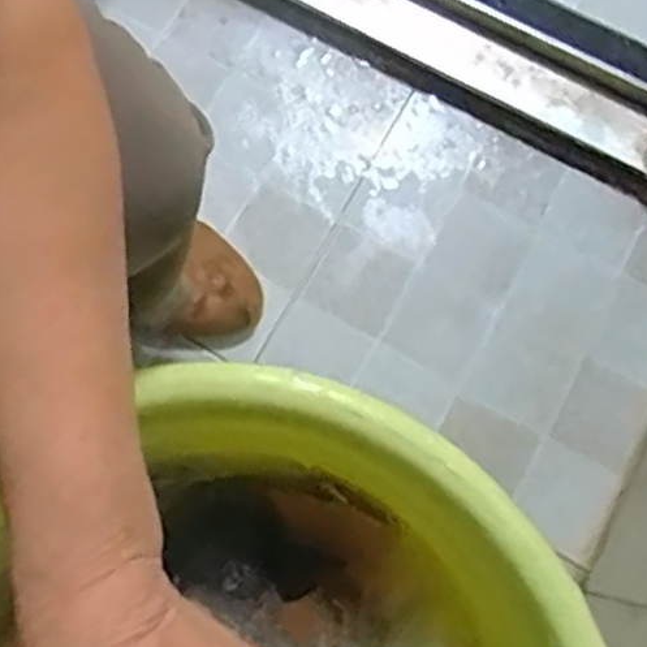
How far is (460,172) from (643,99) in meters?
0.165

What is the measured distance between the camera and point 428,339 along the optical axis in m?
0.780

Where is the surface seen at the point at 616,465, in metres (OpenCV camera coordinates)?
(0.230, 0.108, 0.766)

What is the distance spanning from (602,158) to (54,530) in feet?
2.024

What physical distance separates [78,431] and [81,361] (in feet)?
0.071

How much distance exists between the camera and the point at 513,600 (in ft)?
1.483

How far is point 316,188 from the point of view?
0.804 metres

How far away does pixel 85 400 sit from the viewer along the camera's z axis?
0.300 metres

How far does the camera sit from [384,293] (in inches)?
30.96

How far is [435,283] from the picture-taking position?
0.788 meters

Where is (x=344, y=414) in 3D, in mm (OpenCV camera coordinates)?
(10, 40, 444)

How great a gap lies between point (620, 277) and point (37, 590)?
60.2 centimetres

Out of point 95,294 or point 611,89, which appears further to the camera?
point 611,89

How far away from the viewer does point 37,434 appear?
29.2cm

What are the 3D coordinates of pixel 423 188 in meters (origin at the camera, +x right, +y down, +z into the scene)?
(0.086, -0.117, 0.797)

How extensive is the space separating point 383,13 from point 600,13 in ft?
0.634

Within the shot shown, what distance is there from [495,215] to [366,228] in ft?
0.359

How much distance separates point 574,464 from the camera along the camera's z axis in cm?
76.9

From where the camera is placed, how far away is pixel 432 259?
78.8cm
